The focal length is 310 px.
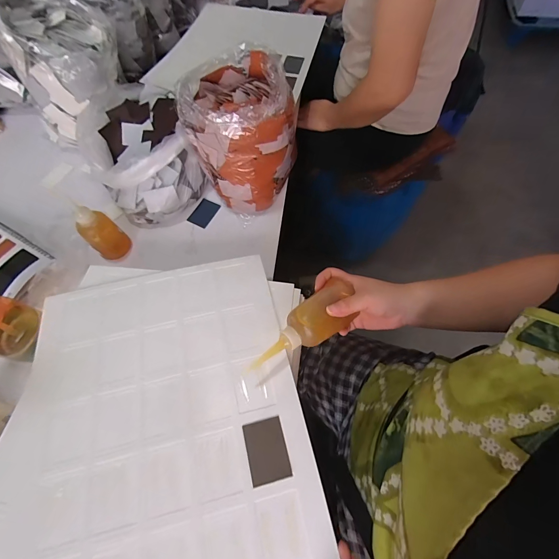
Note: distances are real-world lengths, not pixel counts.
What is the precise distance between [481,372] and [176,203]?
579 mm

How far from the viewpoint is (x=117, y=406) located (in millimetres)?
403

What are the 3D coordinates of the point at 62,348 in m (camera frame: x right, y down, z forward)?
(-0.318, 0.102, 0.451)

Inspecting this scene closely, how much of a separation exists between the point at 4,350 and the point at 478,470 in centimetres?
64.6

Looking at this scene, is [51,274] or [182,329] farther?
[51,274]

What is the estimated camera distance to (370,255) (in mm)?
1370

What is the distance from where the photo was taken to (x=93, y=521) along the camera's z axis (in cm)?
34.0

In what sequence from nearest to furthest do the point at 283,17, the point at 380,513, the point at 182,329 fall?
the point at 380,513
the point at 182,329
the point at 283,17

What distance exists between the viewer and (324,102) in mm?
804

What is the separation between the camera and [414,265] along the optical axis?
136.6 centimetres

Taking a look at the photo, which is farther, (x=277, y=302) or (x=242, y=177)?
(x=242, y=177)

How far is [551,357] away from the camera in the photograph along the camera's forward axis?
0.681 ft

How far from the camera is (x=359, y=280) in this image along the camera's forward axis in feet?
1.412

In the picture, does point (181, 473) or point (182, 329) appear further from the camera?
point (182, 329)

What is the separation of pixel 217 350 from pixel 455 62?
2.590 feet

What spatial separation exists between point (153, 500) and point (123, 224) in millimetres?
524

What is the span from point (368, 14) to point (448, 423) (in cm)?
75.8

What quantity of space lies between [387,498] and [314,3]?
3.934 ft

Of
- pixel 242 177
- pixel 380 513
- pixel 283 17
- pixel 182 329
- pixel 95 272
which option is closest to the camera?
pixel 380 513

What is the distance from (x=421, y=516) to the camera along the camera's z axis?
0.225 m

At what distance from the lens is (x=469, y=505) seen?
198 millimetres

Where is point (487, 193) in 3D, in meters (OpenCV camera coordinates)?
(1.068, -0.442, 1.569)

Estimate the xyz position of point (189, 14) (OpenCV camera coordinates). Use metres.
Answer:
(-0.286, -0.840, 0.972)
